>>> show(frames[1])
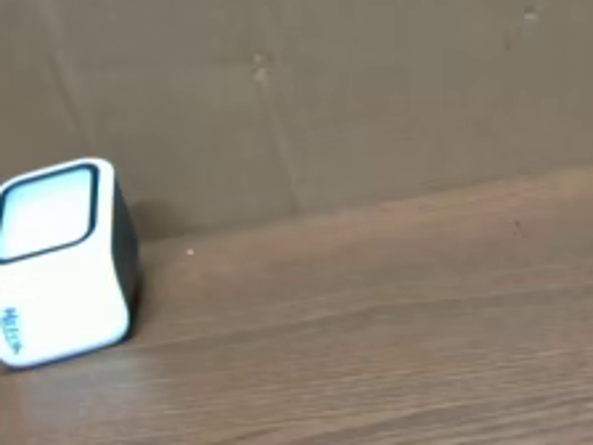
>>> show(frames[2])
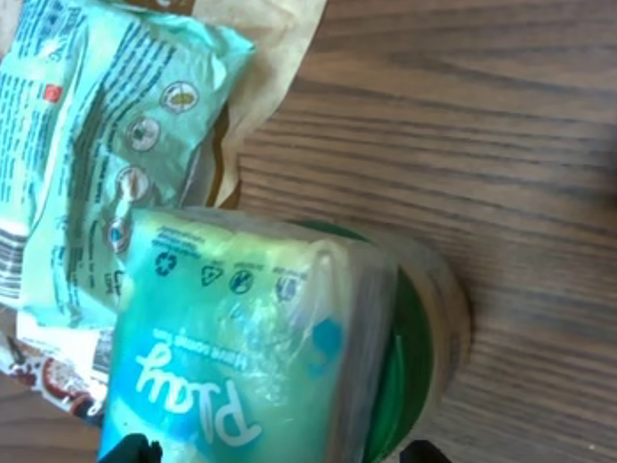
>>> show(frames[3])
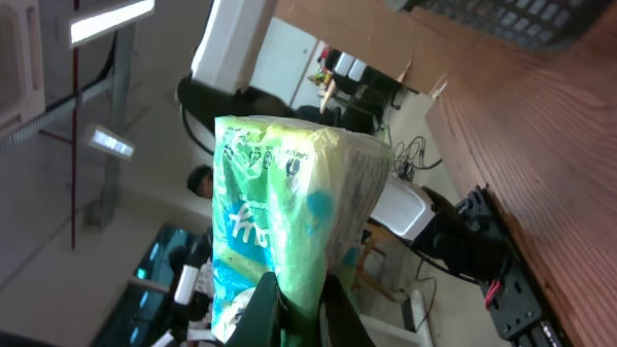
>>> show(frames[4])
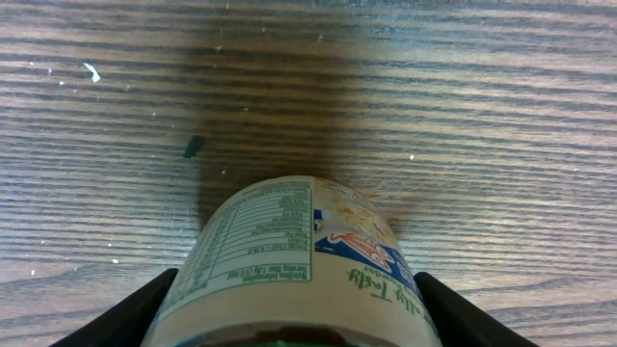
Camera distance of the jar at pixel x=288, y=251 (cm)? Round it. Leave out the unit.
7
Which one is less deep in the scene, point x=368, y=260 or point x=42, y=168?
point x=368, y=260
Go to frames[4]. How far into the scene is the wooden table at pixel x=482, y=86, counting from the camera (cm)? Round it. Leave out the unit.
9
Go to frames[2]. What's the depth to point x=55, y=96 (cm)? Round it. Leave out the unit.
18
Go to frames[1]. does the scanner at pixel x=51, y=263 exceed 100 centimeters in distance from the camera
nope
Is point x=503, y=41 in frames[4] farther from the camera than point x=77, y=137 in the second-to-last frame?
nope
